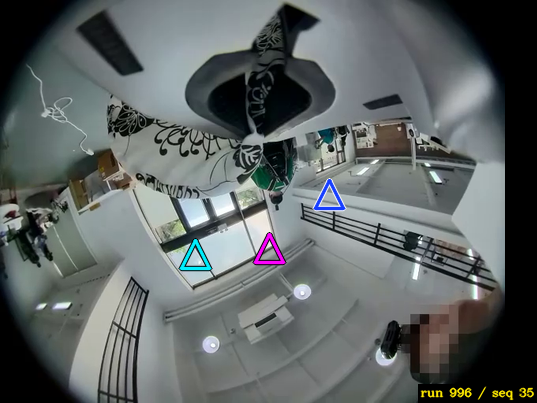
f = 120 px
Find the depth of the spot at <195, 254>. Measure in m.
~3.24 m.
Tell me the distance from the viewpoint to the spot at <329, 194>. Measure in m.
~2.88 m.
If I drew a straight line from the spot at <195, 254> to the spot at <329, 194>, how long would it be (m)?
~4.23 m.
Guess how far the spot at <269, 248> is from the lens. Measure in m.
~4.37 m.
